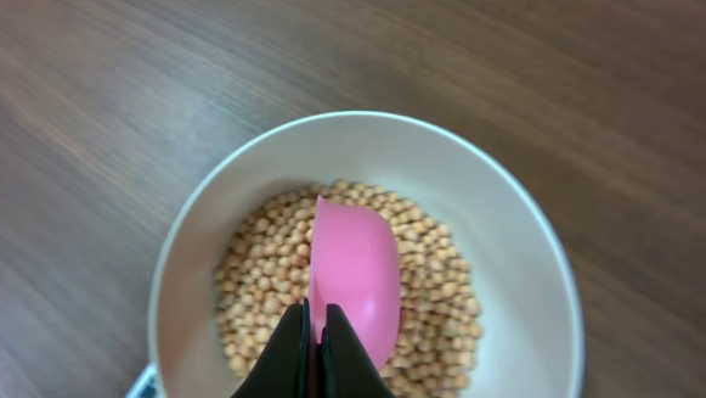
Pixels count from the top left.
* **Euclidean distance to the bowl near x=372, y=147 from fingertips:** 4.7in
